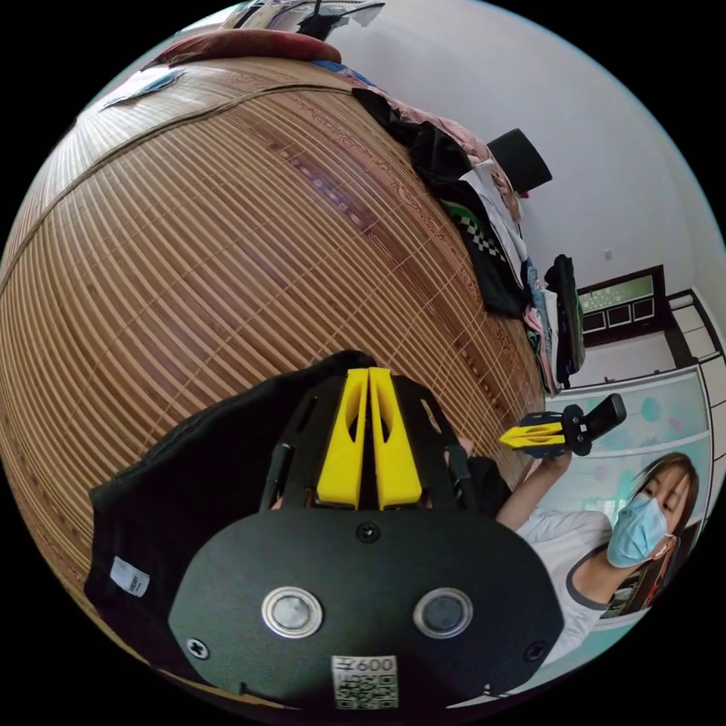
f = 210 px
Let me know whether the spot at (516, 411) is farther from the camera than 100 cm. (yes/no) No
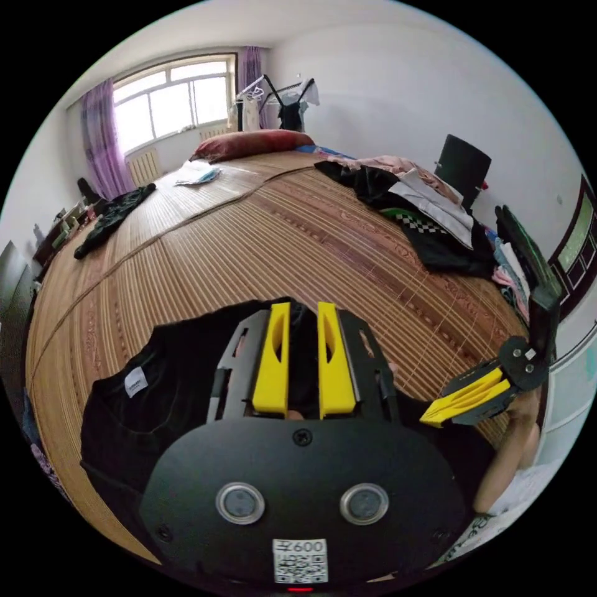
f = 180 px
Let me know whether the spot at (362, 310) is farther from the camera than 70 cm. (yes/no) No
